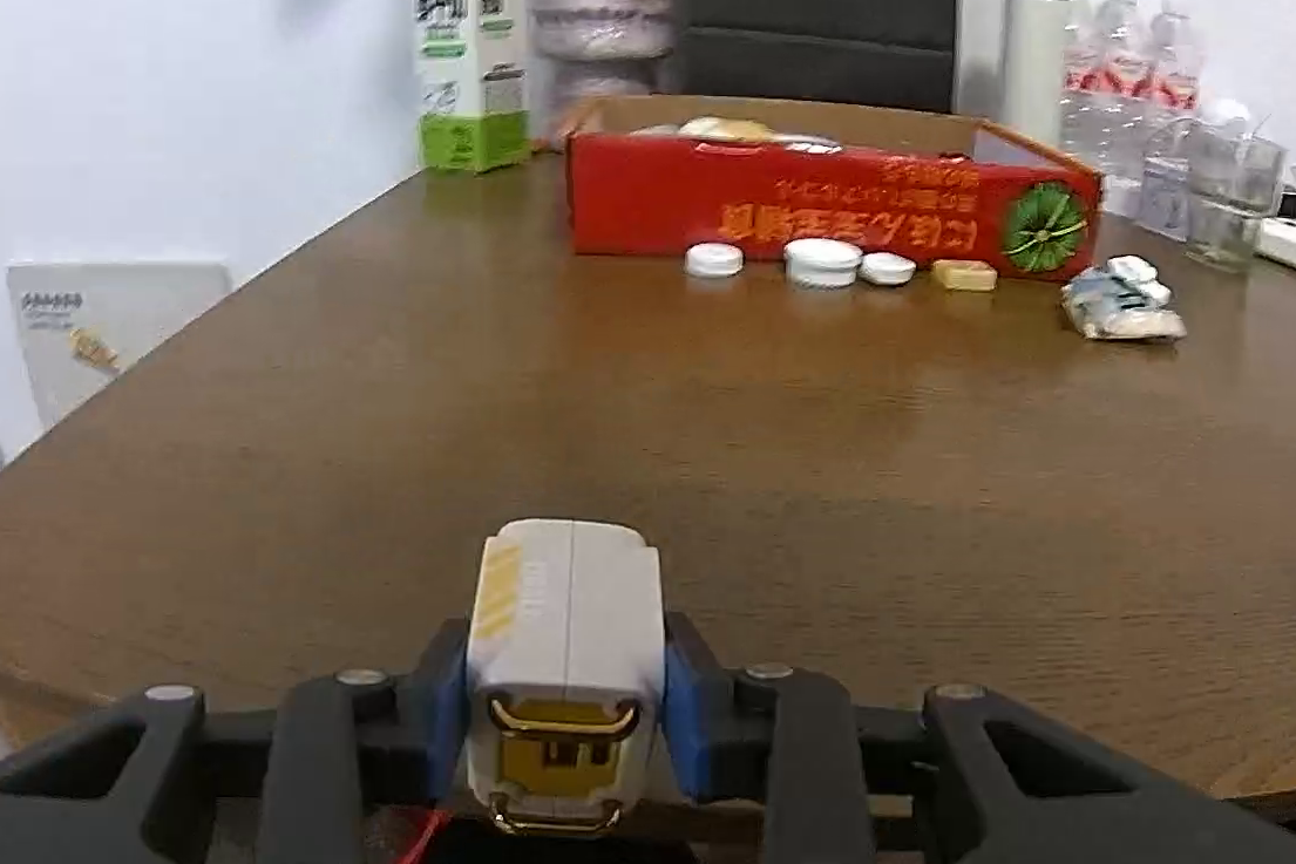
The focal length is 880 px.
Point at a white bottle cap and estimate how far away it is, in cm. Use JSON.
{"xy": [814, 262], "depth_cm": 45.1}
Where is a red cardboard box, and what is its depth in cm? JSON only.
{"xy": [925, 188], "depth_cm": 45.9}
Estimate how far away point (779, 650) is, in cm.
21.1
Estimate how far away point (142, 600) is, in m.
0.23
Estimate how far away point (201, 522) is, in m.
0.26
